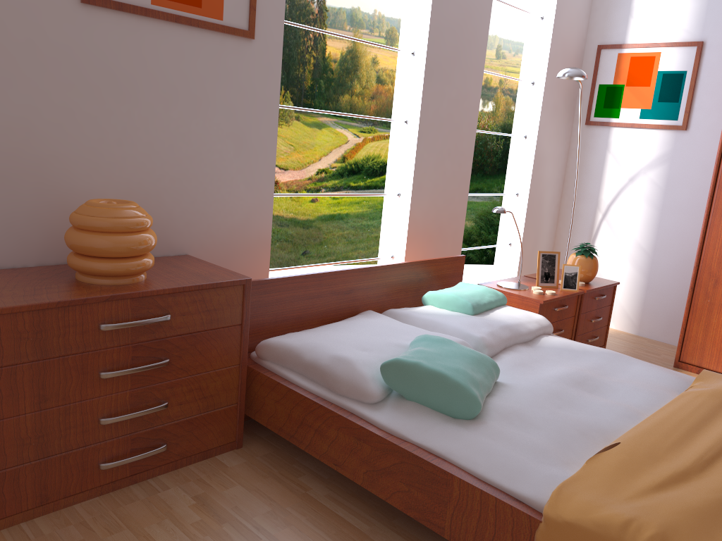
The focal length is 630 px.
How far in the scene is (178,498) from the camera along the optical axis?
6.20ft

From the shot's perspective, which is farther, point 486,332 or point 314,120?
point 314,120

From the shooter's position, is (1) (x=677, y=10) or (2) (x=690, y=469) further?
(1) (x=677, y=10)

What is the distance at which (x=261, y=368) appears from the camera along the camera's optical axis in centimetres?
222

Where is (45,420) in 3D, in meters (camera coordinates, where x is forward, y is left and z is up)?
(1.70, 0.86, -0.41)

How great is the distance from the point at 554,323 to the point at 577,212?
145cm

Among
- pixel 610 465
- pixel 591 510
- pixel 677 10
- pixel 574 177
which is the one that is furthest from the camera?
pixel 574 177

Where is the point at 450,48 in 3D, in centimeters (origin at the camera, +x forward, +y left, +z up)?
(321, -46, 114)

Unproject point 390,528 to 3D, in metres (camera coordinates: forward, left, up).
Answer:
(1.84, -0.09, -0.76)

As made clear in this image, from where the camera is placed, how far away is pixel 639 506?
1441mm

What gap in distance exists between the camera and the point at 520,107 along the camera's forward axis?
13.4ft

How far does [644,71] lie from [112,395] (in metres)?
3.67

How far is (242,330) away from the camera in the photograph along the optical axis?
2.11m

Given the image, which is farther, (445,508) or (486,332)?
(486,332)

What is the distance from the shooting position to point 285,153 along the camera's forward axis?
16.8ft

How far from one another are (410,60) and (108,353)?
2129mm

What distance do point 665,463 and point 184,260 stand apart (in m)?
1.66

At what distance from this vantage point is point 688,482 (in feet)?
5.23

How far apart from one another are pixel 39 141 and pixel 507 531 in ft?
5.71

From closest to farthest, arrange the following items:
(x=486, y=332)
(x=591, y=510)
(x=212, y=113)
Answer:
(x=591, y=510) < (x=212, y=113) < (x=486, y=332)

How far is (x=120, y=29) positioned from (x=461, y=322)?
1.66m

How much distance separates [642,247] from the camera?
4.06 m

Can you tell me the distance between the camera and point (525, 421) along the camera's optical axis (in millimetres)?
1907
